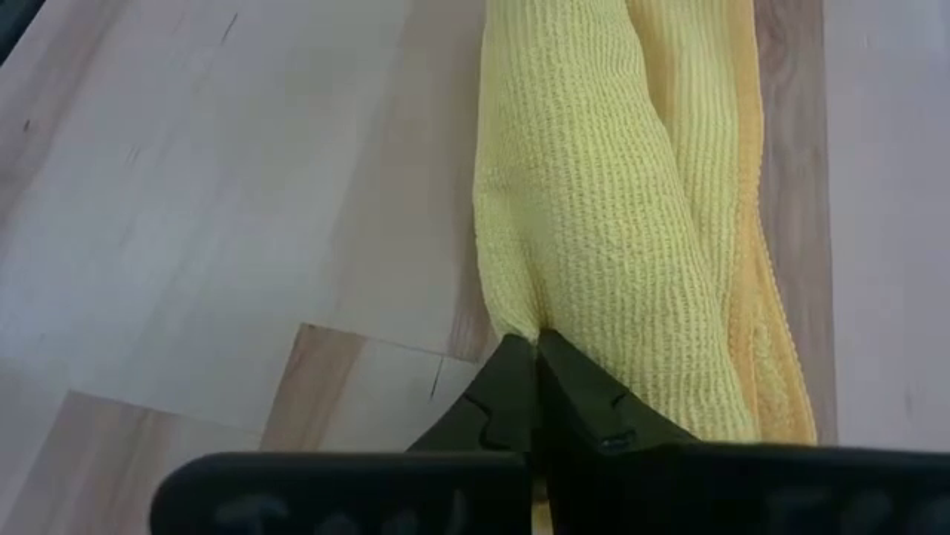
What is the fingertip distance to the yellow towel seen at 625,254?
Answer:
About 1.3 inches
